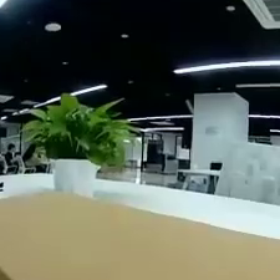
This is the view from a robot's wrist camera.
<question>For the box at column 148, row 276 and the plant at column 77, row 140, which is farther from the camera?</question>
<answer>the plant</answer>
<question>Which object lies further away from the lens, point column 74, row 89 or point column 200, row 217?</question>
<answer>point column 74, row 89</answer>
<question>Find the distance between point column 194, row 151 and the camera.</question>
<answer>roughly 5.34 metres</answer>
